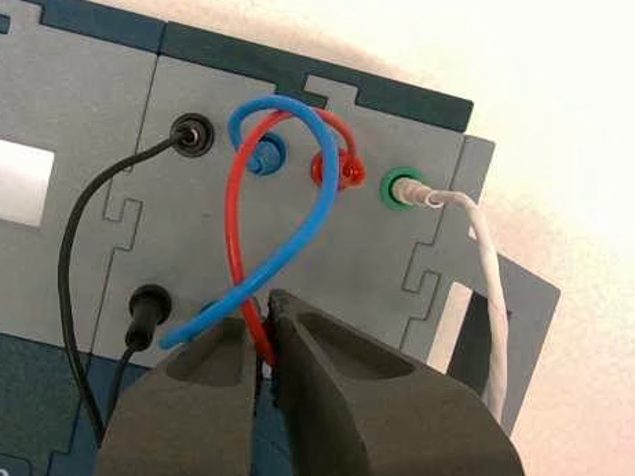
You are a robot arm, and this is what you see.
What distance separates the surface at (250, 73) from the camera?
18 centimeters.
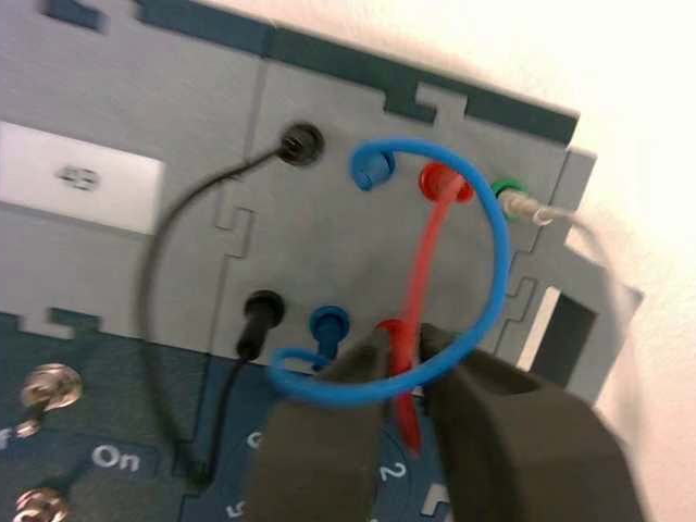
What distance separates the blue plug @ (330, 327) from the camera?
16 centimeters.
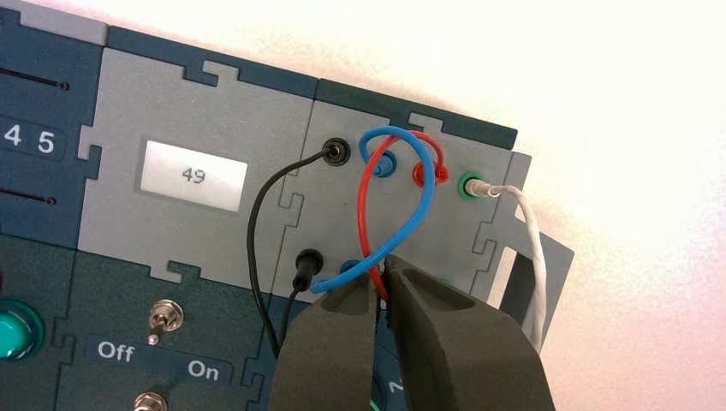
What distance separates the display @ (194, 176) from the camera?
18 centimeters.
